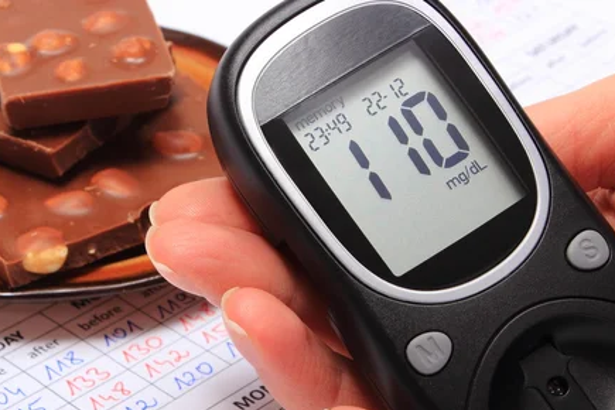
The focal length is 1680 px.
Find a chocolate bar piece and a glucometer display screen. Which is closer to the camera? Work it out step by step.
Chocolate bar piece: at (0, 142), depth ≈ 37.3 cm
Glucometer display screen: at (405, 157), depth ≈ 30.7 cm
Comparison: 30.7 < 37.3
Closer: glucometer display screen
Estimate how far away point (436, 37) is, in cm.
31.3
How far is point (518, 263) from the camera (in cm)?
29.9
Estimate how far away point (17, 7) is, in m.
0.395
